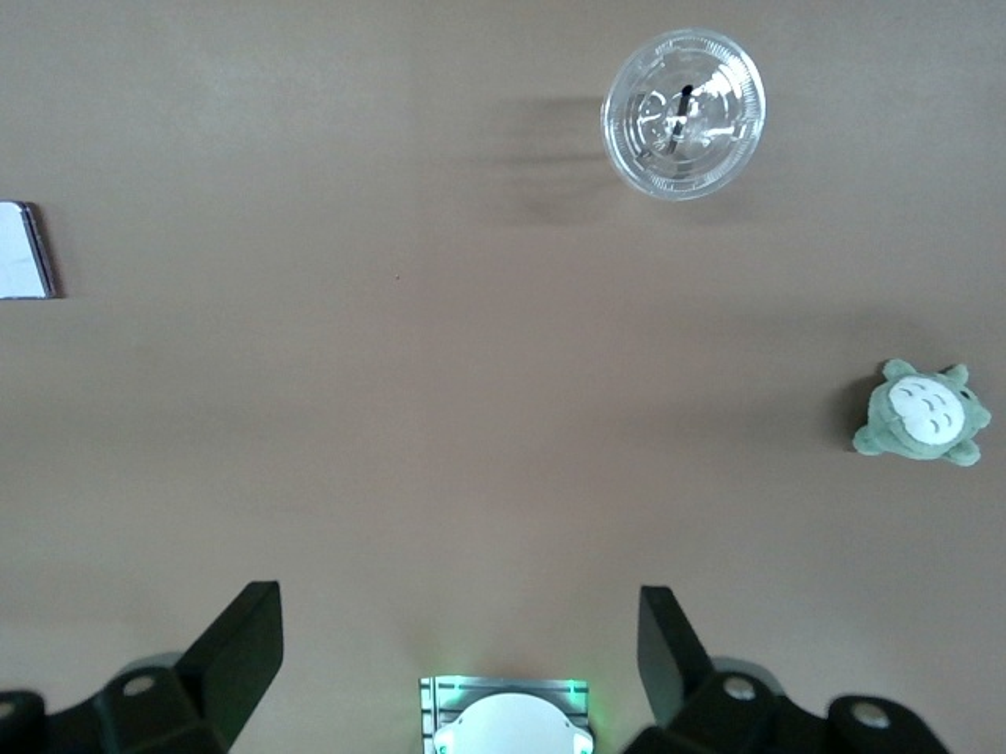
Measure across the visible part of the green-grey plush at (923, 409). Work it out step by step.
True span: about 7.6 cm
Opposite edges: (918, 459), (928, 373)
Span in the image = sqrt((928 - 918)^2 + (459 - 373)^2) = 87 px
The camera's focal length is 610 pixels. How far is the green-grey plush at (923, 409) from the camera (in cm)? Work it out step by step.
Depth = focal length * true span / span in the image = 610 * 7.6 / 87 = 53.3 cm
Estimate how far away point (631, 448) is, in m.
0.602
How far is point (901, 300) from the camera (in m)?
0.545
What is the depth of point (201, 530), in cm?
65.1
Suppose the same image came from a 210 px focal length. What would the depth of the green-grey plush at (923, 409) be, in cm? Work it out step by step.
Depth = focal length * true span / span in the image = 210 * 7.6 / 87 = 18.3 cm
